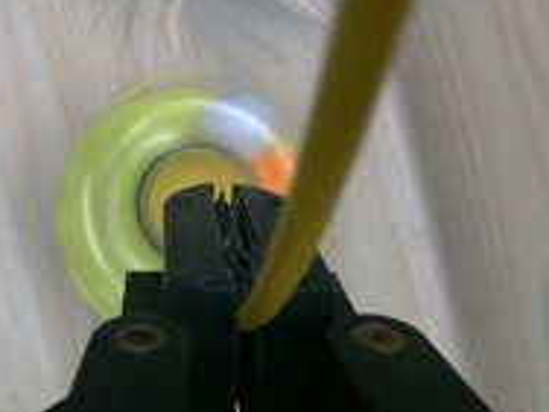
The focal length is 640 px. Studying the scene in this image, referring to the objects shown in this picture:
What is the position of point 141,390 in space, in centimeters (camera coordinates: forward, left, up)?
(6.4, 1.4, -1.9)

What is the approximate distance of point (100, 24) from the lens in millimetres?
234

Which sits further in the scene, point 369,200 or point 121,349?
point 369,200

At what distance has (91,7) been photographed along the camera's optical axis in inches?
9.16

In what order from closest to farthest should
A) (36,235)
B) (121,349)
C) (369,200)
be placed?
(121,349)
(36,235)
(369,200)

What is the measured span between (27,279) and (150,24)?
10.8cm

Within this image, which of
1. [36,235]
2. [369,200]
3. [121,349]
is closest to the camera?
[121,349]

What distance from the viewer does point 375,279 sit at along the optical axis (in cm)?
26.0

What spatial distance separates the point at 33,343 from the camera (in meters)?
0.23

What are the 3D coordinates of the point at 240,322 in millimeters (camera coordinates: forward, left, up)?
(85, 5, -16)

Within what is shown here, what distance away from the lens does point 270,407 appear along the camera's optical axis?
8.4 centimetres

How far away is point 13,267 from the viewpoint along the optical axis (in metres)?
0.23

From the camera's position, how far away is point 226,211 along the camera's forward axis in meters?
0.12

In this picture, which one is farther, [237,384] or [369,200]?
[369,200]

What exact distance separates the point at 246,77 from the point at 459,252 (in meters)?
0.11

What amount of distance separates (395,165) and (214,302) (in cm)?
18.6

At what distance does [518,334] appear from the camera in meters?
0.27

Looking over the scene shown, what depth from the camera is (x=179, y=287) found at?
0.08 meters

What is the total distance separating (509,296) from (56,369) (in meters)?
0.18

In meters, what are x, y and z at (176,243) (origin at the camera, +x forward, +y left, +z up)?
(0.097, 0.015, -0.006)

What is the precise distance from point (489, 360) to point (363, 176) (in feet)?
0.29

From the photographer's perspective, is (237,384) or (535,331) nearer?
(237,384)

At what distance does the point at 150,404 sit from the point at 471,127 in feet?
0.74
